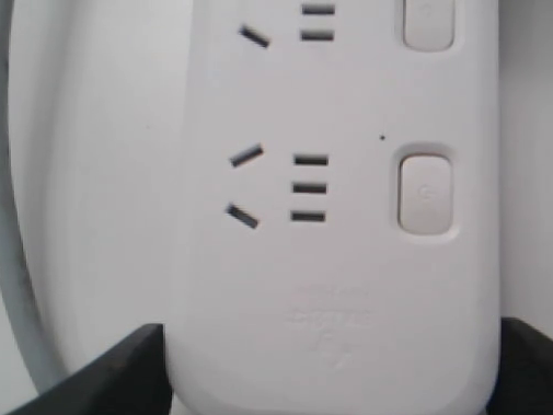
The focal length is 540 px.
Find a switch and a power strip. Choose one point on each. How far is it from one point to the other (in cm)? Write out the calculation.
Switch: at (425, 174), depth ≈ 11.4 cm
Power strip: at (337, 267), depth ≈ 11.1 cm
Difference across the image ≈ 2.7 cm
Depth difference = 11.4 - 11.1 = 0.3 cm
Distance = √(difference across the image² + depth difference²) = √(2.7² + 0.3²) = 2.7 cm
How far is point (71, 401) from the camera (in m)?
0.083
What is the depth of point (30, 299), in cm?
13.4
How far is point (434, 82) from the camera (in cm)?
11.7
